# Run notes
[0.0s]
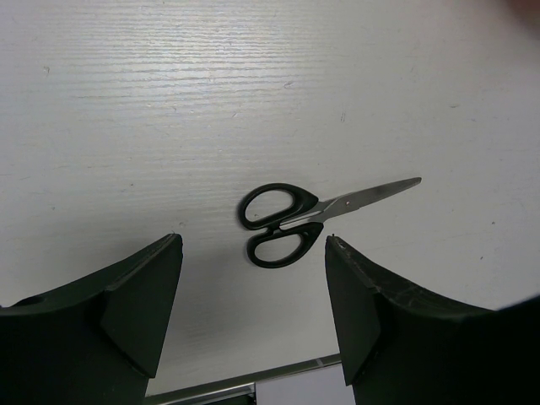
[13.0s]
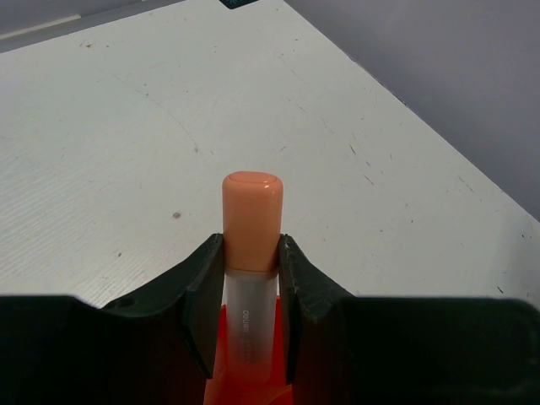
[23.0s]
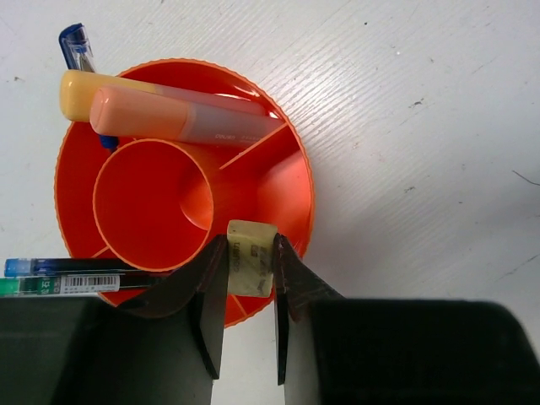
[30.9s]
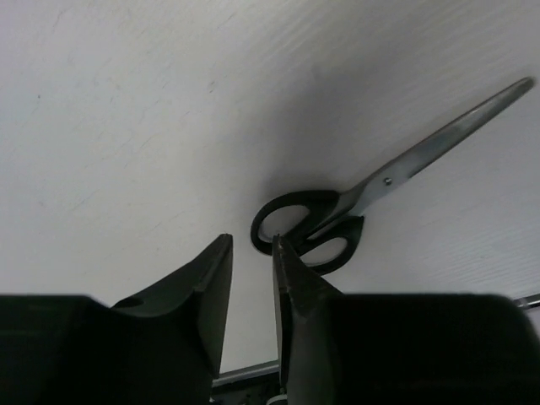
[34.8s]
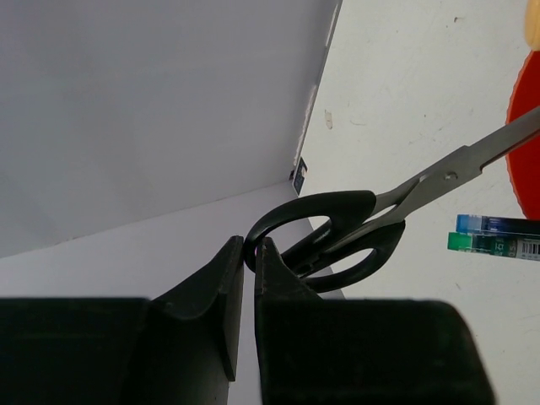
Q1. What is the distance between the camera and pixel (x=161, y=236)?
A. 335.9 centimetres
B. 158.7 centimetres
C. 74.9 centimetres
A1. C.

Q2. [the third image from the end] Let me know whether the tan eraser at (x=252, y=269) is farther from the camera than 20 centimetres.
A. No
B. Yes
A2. A.

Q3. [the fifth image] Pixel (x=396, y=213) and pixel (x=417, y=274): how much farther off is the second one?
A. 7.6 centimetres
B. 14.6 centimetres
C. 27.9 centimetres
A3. C.

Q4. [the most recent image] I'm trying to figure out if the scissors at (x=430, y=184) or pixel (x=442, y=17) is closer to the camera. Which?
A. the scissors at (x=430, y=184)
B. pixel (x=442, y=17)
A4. A.

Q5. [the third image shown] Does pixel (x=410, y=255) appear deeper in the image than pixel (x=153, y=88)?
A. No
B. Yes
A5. B.

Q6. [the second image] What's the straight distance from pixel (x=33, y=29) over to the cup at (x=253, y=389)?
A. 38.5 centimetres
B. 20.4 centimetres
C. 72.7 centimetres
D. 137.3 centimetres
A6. A.

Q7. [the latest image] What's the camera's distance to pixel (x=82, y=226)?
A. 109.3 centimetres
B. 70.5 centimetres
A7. B.

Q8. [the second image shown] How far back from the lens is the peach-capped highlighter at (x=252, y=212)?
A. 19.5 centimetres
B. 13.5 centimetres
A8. B.

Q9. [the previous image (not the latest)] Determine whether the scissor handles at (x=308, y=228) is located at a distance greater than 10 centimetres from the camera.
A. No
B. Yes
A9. B.

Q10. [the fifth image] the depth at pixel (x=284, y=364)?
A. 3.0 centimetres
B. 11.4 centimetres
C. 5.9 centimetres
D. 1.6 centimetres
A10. A.

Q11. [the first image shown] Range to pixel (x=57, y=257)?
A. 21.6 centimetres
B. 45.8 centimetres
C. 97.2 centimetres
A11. A.

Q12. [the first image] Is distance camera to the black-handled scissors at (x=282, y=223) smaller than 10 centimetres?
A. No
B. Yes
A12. A.

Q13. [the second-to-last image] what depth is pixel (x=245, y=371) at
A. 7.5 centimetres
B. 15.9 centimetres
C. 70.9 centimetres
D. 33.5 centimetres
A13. D.

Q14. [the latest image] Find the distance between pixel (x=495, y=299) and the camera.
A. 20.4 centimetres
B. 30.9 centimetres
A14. B.

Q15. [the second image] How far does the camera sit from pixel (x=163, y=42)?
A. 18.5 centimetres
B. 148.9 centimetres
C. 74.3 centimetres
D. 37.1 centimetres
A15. D.

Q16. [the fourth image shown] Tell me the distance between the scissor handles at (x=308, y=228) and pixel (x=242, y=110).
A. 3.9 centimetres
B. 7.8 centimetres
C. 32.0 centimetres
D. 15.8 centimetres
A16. B.

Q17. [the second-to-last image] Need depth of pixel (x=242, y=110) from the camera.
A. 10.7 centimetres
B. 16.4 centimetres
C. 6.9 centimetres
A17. B.

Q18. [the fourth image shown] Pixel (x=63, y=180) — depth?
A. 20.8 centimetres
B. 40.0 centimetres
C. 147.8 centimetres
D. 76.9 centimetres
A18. A.

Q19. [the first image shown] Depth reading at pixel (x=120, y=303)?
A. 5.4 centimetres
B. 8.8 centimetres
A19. B.

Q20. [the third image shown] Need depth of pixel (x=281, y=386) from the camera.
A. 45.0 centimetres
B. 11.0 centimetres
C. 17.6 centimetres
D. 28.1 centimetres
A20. D.

